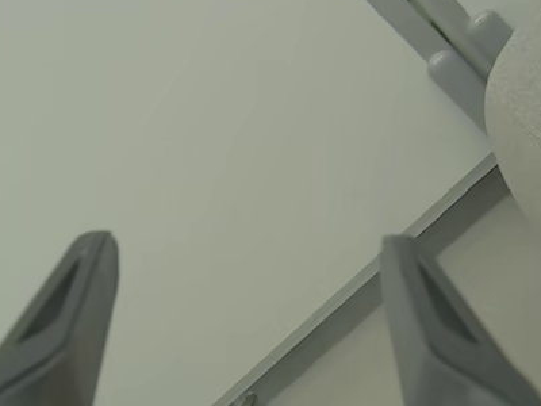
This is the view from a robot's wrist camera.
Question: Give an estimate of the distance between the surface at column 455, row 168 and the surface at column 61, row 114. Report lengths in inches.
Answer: 20.6

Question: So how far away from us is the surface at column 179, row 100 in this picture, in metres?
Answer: 0.830

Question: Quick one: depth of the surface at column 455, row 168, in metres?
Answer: 0.908

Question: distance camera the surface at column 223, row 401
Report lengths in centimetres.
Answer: 104.4

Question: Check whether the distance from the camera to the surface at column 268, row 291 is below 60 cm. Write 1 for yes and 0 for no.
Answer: 0

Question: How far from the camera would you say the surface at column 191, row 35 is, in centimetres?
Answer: 79.7

